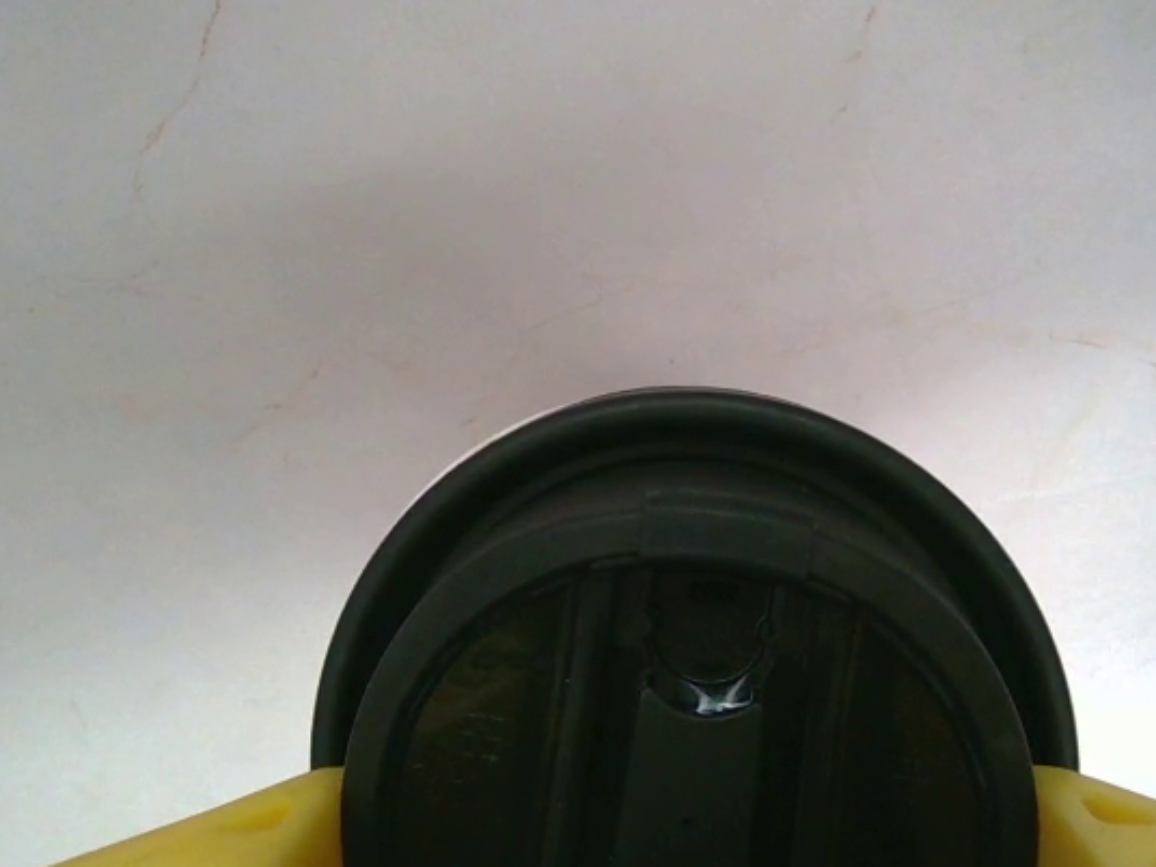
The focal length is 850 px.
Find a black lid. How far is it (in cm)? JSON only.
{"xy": [680, 669], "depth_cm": 8.2}
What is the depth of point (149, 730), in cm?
22.7
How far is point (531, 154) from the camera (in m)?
0.207
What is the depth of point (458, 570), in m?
0.080
